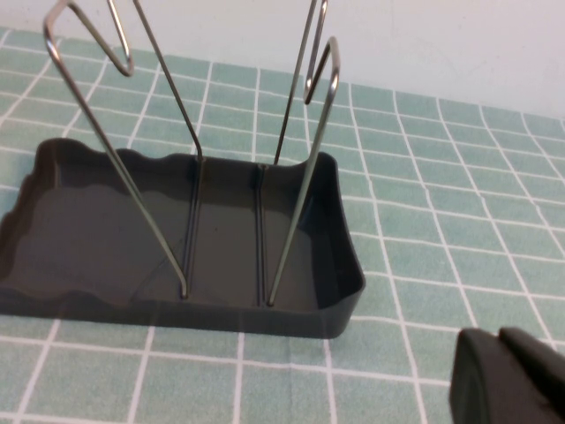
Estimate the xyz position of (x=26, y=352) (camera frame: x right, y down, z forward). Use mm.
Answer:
(-131, 66, 278)

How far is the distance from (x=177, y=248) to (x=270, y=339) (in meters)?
0.09

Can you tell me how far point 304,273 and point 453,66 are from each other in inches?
13.78

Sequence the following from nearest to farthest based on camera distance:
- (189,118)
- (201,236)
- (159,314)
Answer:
(159,314) → (201,236) → (189,118)

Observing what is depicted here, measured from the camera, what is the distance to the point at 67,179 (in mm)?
381

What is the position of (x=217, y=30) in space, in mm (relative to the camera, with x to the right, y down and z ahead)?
(-64, -197, 548)

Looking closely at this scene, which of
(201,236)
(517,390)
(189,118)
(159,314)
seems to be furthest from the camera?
(189,118)

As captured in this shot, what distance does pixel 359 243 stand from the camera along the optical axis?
1.303 feet

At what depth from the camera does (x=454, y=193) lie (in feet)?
1.56

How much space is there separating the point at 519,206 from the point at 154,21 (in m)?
0.39

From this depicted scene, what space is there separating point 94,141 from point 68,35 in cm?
18.7

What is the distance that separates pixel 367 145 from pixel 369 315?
21.1 cm

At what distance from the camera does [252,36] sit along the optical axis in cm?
55.4

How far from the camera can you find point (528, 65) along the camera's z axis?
59.0 centimetres

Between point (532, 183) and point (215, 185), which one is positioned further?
point (532, 183)

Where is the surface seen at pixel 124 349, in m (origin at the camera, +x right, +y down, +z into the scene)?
(-0.085, 0.068, 0.290)

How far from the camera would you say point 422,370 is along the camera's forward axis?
0.32 metres

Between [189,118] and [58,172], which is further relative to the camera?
[189,118]

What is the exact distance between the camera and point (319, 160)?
1.360 feet

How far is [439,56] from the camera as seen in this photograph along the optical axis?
0.58 m

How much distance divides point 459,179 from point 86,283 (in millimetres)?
338

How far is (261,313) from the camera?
0.30 metres

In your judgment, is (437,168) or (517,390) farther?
(437,168)
